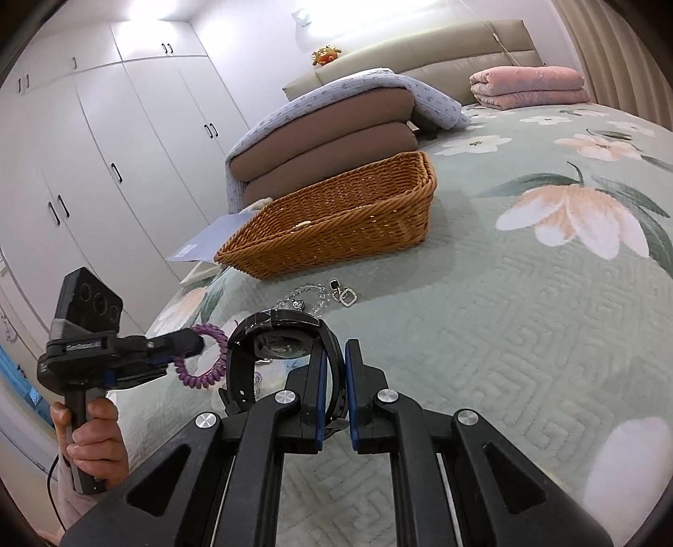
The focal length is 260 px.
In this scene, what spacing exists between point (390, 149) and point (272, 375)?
26.09 inches

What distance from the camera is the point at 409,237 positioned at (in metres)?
0.245

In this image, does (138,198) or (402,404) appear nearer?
(402,404)

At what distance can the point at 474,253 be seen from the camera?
20.4 centimetres

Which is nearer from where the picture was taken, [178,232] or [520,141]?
[520,141]

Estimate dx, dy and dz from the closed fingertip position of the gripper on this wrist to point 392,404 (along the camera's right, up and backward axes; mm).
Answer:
(16, -2, 57)

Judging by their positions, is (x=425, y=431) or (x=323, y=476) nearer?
(x=425, y=431)

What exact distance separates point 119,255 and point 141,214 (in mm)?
255

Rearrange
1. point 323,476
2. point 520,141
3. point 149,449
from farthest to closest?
point 520,141 > point 149,449 > point 323,476

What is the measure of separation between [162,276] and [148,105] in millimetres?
1103

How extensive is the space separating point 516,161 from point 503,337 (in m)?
0.352

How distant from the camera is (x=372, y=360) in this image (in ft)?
0.554

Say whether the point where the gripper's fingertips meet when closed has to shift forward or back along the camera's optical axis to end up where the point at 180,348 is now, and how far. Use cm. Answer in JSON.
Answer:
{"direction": "forward", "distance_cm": 3.0}

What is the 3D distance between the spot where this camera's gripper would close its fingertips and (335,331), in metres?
0.080

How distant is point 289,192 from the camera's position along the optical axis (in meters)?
0.785

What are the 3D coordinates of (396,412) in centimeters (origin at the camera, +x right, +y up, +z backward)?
(1.8, -3.9, -6.8)

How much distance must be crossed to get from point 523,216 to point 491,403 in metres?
0.198

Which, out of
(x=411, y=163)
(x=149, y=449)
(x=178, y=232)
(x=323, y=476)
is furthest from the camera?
(x=178, y=232)

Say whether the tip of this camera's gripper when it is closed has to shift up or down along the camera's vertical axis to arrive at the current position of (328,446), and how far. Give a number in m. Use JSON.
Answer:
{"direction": "down", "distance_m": 0.061}

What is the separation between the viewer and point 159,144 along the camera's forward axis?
111.1 centimetres

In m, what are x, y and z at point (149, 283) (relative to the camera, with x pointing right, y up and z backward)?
(-0.917, -0.016, -1.033)

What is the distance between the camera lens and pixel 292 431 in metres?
0.065

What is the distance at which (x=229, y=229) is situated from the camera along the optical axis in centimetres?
59.7

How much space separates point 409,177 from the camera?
1.115ft

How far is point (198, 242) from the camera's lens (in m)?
0.562

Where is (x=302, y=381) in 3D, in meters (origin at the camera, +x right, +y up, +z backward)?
(-0.012, -0.036, -0.087)

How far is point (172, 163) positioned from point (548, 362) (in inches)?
67.86
